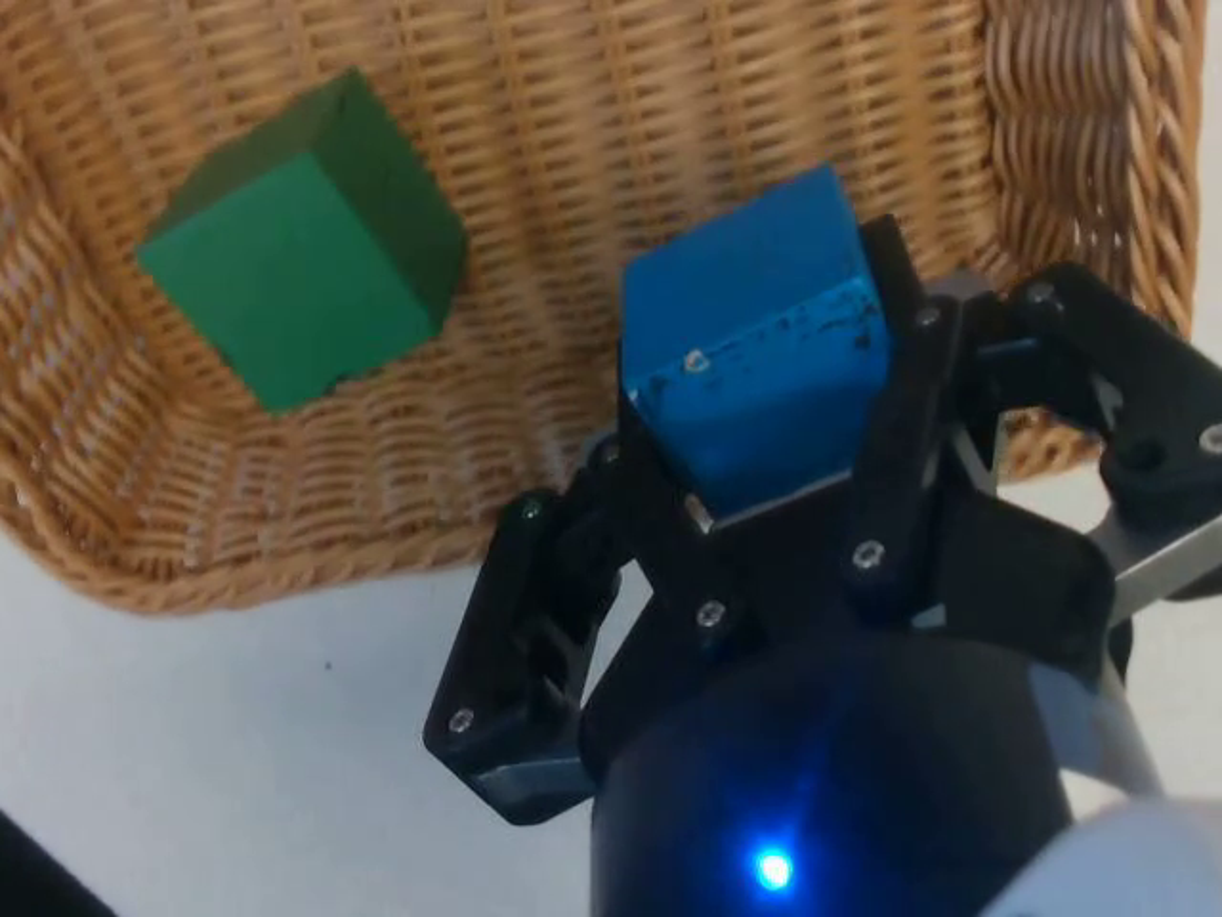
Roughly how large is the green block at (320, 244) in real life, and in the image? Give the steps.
Physical size ≈ 6.8 cm
Opposite edges: (195, 326), (428, 176)
Apparent size = √((428 - 195)² + (326 - 176)²) = 277 px
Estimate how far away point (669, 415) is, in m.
0.19
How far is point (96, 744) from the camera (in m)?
0.47
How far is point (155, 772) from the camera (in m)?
0.48
